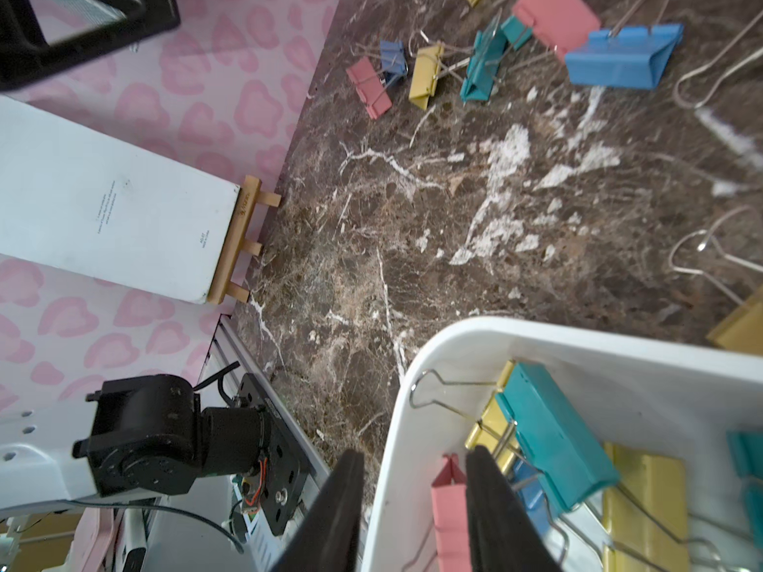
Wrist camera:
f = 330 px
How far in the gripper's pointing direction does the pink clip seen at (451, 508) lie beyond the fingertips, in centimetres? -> 2.8
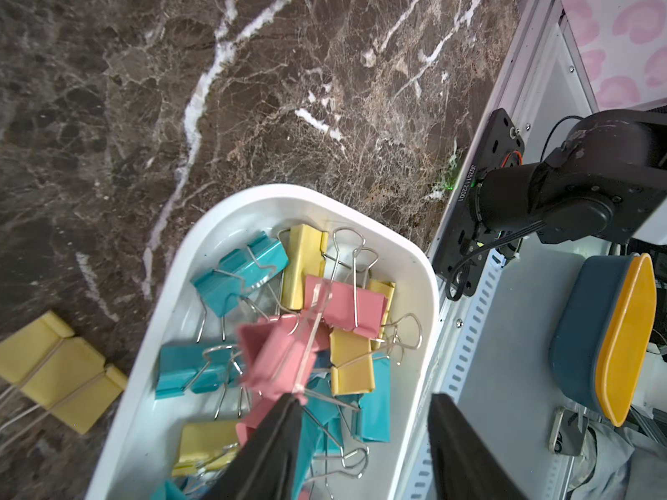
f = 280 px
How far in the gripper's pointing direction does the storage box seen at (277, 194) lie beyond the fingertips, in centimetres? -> 6.4
